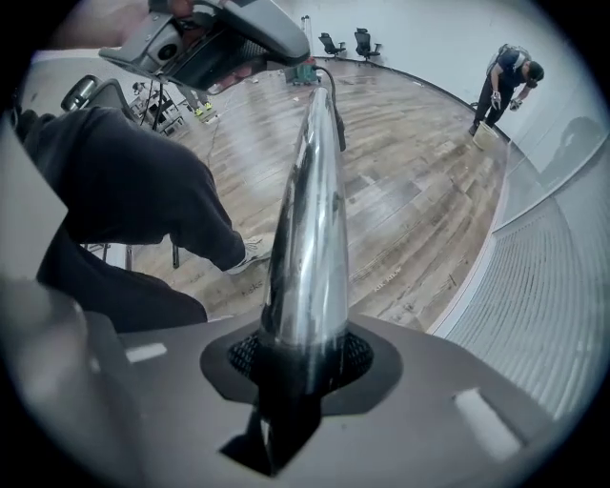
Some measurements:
what is distance of the spot at pixel (x=252, y=210) to the camera
About 720 millimetres
The spot at pixel (x=224, y=172) nearer to the lens than the spot at pixel (x=401, y=240)?
Nope
Need the farther of the spot at pixel (x=221, y=119) and the spot at pixel (x=409, y=256) from the camera.
The spot at pixel (x=221, y=119)
Estimate depth: the spot at pixel (x=205, y=148).
About 1066 millimetres
Let me know the depth of the spot at pixel (x=248, y=126).
About 1101 millimetres
I'd like to know the distance between the spot at pixel (x=401, y=240) and the spot at pixel (x=252, y=210).
About 734 millimetres
If you stretched a string from the spot at pixel (x=409, y=256) straight to the spot at pixel (x=221, y=119), how long would it be?
About 2237 millimetres
